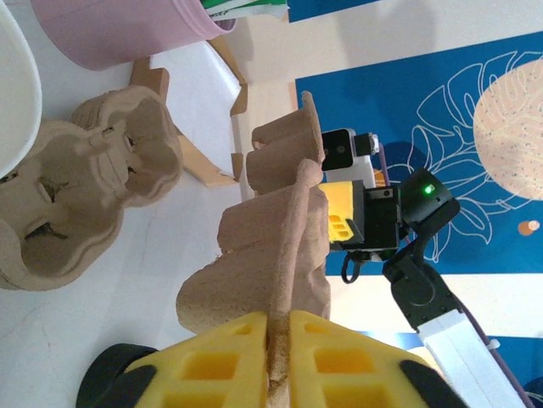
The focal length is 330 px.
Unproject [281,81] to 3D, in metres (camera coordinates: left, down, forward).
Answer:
(-0.019, -0.254, 0.692)

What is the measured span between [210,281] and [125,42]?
0.919ft

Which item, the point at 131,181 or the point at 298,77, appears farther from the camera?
the point at 298,77

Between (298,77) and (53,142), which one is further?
(298,77)

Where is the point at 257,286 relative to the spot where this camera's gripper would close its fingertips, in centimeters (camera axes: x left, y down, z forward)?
(0.6, -0.7, 1.8)

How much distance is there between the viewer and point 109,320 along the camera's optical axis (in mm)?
348

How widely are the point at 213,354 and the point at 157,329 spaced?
0.393 m

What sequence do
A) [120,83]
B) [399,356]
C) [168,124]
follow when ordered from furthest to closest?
1. [120,83]
2. [168,124]
3. [399,356]

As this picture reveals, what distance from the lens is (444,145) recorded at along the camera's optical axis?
0.616 meters

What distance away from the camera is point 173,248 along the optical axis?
46.3 cm

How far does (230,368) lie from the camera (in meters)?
0.073

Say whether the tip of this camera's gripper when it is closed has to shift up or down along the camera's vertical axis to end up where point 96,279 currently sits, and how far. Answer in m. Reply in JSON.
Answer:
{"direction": "down", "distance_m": 0.042}

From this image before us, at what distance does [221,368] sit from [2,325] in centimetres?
27.5

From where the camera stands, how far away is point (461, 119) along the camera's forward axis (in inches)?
23.69

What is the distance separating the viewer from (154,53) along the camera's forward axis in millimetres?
335

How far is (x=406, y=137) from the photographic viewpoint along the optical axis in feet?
2.082

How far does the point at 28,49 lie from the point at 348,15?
0.635 m

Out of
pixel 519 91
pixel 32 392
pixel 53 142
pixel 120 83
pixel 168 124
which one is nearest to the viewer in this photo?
pixel 53 142

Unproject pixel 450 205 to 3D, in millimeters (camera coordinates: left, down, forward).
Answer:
(-200, 2, 372)

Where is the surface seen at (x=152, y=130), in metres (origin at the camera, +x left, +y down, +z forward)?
(0.124, -0.076, 0.346)

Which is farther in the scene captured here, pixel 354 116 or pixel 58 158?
pixel 354 116

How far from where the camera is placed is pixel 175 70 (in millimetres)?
439

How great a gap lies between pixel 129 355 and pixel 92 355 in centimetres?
3.6

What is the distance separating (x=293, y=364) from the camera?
6.4cm

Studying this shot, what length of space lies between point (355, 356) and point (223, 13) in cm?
28.4

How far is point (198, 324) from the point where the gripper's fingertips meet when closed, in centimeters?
4.5

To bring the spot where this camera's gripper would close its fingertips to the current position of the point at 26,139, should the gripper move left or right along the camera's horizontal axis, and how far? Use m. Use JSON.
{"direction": "left", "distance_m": 0.095}
